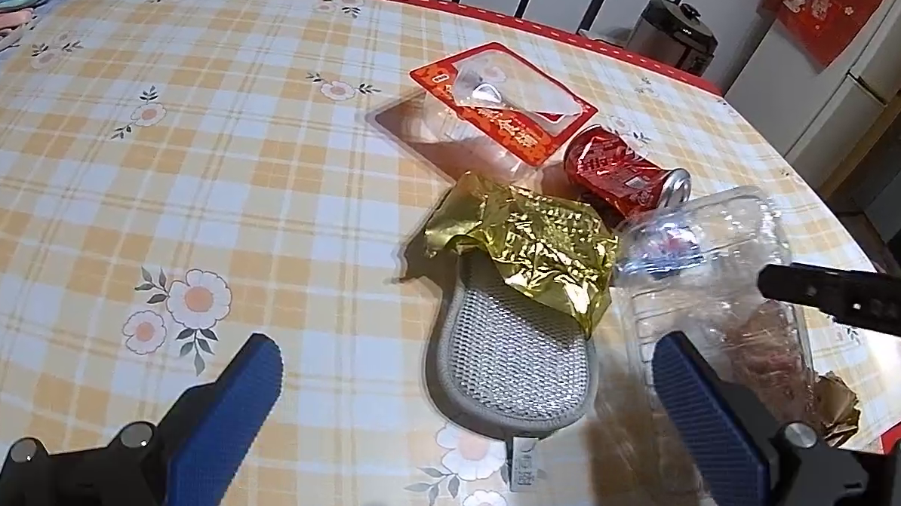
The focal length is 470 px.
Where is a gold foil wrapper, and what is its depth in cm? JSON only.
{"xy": [550, 248], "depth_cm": 27.8}
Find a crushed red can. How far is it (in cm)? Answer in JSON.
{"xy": [601, 164], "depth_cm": 37.1}
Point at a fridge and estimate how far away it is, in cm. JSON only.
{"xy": [810, 108], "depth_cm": 142.5}
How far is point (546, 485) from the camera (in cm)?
22.2
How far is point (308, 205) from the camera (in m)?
0.30
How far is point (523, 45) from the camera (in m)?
0.57
